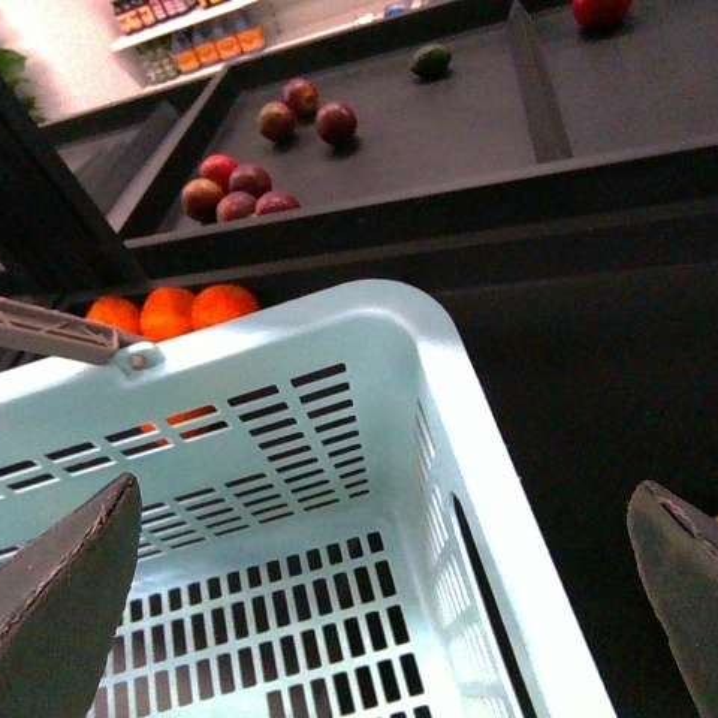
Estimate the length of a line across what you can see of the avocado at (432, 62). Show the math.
True size ≈ 7.4 cm
Edges: (412, 62), (449, 62)
Size in pixels = 449 - 412 = 37 px
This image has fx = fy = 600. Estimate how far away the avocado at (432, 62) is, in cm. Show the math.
Depth = focal length * true size / size in pixels = 600 * 7.4 / 37 = 120.0 cm
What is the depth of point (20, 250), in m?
0.930
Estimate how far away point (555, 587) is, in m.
0.178
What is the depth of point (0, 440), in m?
0.266
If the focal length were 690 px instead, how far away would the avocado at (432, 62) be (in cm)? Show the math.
Depth = focal length * true size / size in pixels = 690 * 7.4 / 37 = 138.0 cm
